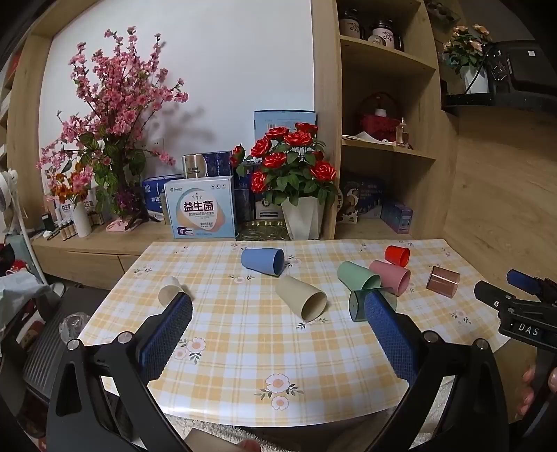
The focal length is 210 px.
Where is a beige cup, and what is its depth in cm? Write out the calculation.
Pixel: (304, 298)
Opposite edges: (290, 308), (309, 284)
Size in pixels = √((309 − 290)² + (308 − 284)²) = 31 px
True size ≈ 6.3 cm
Distance from the camera = focal length × true size ÷ size in pixels = 210 × 6.3 ÷ 31 = 42.7 cm
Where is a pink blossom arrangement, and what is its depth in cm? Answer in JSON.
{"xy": [130, 91], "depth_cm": 63.0}
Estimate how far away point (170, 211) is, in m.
0.778
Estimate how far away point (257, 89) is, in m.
0.837
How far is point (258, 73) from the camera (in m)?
0.801
